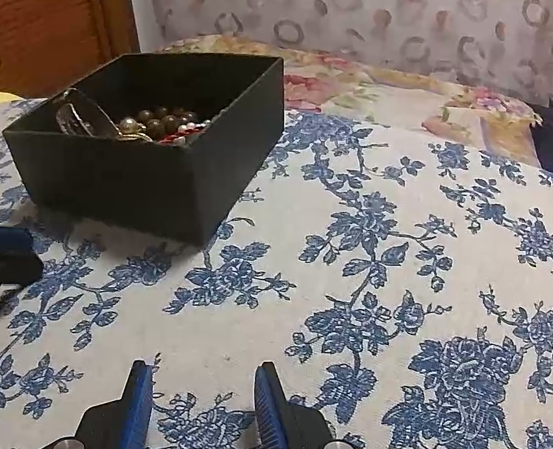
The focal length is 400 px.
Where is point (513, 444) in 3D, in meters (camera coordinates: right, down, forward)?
(0.095, 0.077, 0.116)

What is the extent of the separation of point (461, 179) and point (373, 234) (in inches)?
3.59

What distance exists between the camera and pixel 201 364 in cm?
14.4

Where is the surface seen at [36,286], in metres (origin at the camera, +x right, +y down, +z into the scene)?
(-0.119, 0.029, 0.173)

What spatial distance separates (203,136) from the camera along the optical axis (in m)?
0.165

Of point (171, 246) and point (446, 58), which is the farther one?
point (446, 58)

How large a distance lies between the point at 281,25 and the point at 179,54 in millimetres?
1923

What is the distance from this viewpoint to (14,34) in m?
0.849

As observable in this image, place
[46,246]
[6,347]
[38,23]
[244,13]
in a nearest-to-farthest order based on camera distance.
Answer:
[6,347]
[46,246]
[38,23]
[244,13]

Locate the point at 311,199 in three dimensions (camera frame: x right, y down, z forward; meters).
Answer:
(0.020, -0.014, 0.223)

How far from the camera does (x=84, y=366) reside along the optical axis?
14.1cm

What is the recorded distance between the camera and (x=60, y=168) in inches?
7.46

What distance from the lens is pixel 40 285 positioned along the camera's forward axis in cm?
17.3

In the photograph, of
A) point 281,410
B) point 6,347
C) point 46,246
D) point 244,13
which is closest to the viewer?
point 281,410

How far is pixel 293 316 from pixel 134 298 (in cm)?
7.1

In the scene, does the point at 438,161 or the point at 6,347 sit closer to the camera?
the point at 6,347

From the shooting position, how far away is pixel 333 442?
0.260 feet

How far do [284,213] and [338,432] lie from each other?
119 mm

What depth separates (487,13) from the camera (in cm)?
155.2

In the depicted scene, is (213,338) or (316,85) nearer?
(213,338)

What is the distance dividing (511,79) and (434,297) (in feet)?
6.725

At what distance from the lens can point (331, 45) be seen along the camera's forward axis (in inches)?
76.29

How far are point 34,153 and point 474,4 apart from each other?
2047mm
